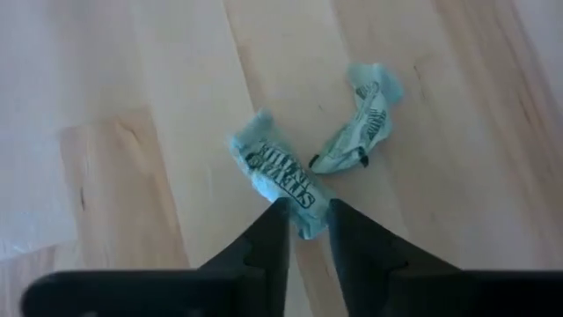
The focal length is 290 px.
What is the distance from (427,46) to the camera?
0.410 ft

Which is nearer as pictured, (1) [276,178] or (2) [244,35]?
(1) [276,178]

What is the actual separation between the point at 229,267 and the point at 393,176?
0.08 metres

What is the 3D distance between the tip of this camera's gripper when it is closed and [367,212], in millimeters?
25

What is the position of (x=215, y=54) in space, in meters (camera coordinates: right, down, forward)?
(-0.031, -0.048, 0.127)

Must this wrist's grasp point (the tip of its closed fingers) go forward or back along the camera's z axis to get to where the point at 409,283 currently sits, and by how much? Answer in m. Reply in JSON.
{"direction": "back", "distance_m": 0.059}

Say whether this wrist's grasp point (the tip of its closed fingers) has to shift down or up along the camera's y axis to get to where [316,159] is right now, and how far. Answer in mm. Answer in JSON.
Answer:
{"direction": "up", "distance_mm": 20}

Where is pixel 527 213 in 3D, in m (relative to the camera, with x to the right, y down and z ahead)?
(0.100, 0.021, 0.116)

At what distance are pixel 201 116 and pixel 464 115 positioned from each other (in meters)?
0.11

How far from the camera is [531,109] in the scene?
4.75 inches

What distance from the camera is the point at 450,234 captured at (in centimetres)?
11.6

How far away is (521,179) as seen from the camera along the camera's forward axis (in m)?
0.12

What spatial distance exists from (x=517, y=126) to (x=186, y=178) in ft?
0.47

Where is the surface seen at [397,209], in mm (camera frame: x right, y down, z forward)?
(47, 20, 117)

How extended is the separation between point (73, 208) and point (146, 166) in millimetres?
36

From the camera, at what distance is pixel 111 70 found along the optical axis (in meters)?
0.13

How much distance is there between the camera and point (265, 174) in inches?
4.26

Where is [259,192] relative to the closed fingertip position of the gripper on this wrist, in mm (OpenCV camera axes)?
(-21, -6, 10)

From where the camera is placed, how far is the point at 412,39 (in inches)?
4.94

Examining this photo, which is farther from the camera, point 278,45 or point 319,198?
point 278,45

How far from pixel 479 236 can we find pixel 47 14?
8.48 inches

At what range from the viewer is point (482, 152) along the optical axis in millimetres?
119

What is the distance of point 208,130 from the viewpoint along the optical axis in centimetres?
12.3
